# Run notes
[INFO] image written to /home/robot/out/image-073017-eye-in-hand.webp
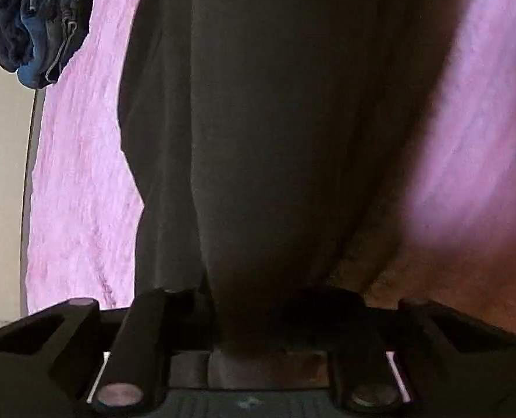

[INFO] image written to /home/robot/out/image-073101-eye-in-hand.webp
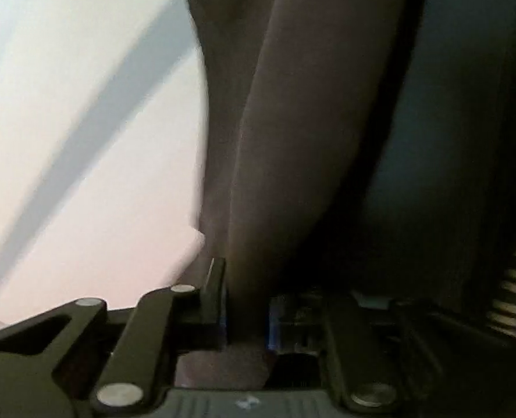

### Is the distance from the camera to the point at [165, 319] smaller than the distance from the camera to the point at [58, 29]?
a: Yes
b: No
a

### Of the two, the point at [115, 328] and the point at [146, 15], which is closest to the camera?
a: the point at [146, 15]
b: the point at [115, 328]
b

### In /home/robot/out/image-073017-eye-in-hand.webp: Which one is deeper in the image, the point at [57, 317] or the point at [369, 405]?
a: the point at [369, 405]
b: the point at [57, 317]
b

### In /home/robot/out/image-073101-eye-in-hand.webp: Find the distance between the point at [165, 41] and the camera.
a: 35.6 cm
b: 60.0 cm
a

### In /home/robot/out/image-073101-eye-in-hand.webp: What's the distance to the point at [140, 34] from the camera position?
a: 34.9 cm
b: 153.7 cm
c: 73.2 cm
a

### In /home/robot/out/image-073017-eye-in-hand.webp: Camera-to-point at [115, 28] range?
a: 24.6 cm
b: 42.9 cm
b

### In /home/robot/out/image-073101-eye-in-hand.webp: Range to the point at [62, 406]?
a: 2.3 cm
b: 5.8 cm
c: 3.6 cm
b

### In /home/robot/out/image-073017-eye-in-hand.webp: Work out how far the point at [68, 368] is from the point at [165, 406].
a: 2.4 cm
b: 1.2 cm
a

